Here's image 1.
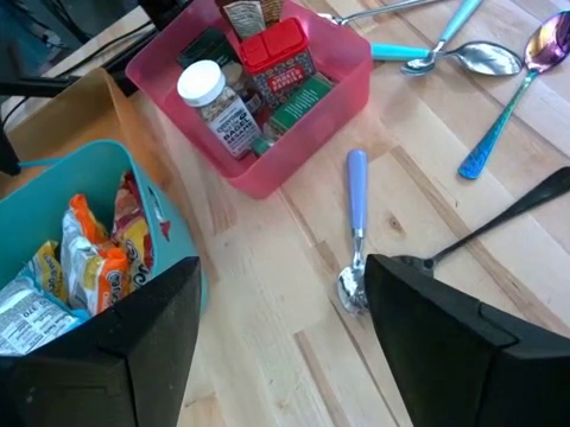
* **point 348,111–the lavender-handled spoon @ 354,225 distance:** 4.7 inches
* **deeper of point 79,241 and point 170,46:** point 170,46
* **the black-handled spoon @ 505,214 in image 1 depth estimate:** 12.9 inches
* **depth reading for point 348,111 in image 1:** 15.6 inches
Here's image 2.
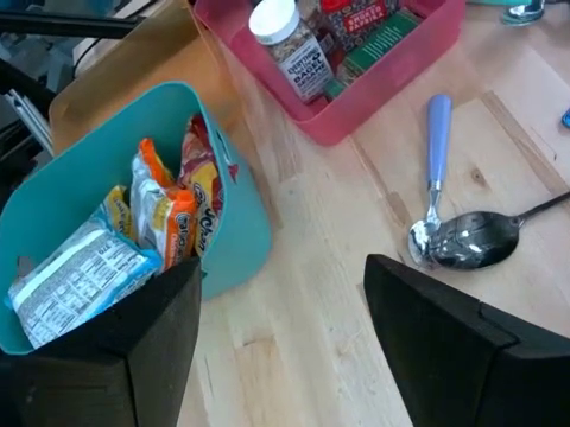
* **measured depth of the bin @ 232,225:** 11.5 inches
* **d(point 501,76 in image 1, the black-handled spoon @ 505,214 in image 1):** 5.6 inches
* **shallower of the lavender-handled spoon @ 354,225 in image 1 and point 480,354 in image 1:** point 480,354 in image 1
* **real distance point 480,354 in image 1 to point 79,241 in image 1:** 13.5 inches
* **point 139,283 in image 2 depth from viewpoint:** 13.8 inches
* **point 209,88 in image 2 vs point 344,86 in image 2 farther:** point 209,88 in image 2
